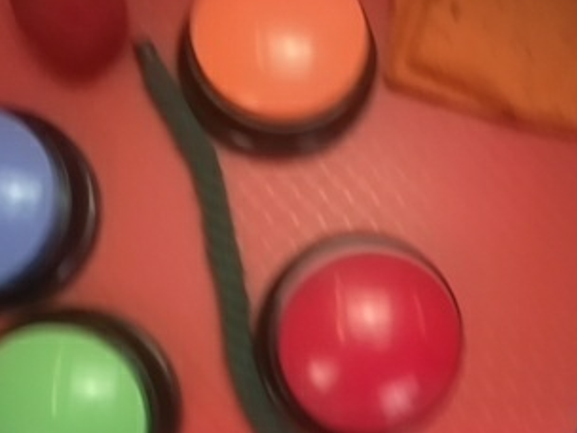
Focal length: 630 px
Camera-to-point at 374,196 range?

Roughly 0.275 metres.

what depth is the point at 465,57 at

Somewhere near 0.268 metres.

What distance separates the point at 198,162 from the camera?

Close to 0.273 metres.

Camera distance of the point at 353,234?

Around 0.256 metres.

